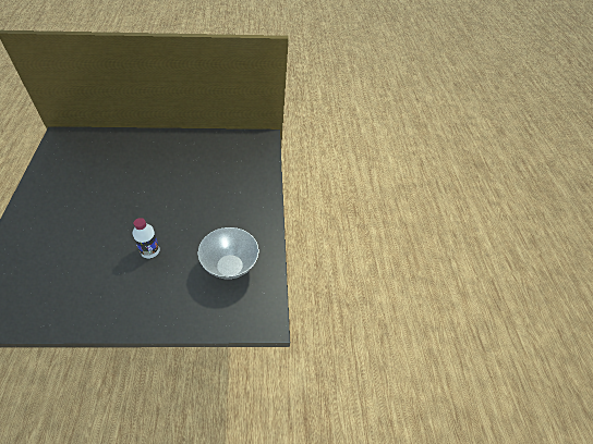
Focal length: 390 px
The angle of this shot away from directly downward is 40°.
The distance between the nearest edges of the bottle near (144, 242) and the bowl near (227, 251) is 13.1 cm.
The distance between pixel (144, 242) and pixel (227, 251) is 22.5 cm.
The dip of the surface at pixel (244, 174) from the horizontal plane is 0°.
